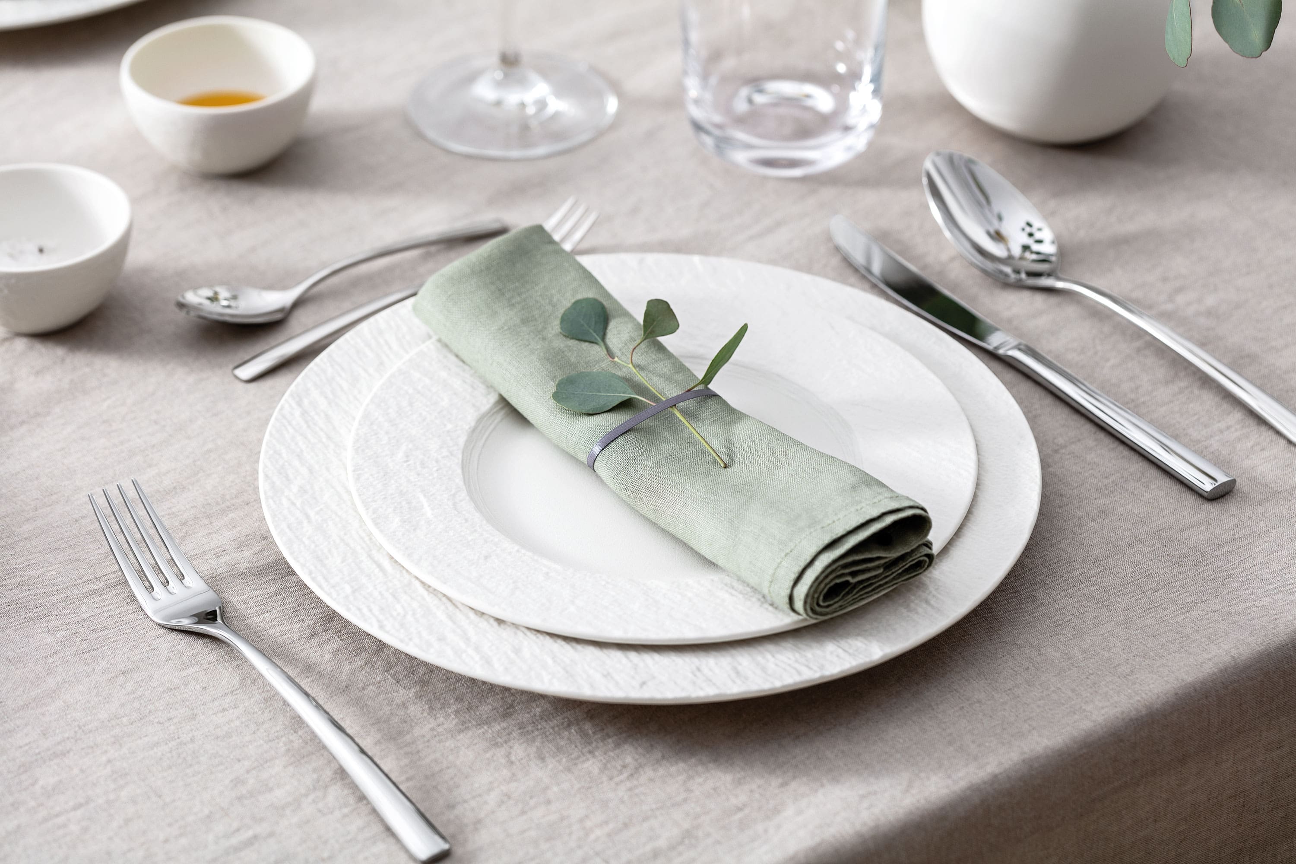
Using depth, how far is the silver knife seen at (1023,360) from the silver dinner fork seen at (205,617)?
340 millimeters

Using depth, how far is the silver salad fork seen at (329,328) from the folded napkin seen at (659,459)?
191 millimeters

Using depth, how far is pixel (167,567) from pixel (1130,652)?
342 millimeters

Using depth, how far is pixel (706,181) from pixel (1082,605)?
320 millimeters

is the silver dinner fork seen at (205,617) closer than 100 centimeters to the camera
yes

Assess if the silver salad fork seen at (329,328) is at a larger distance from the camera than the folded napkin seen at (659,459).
yes

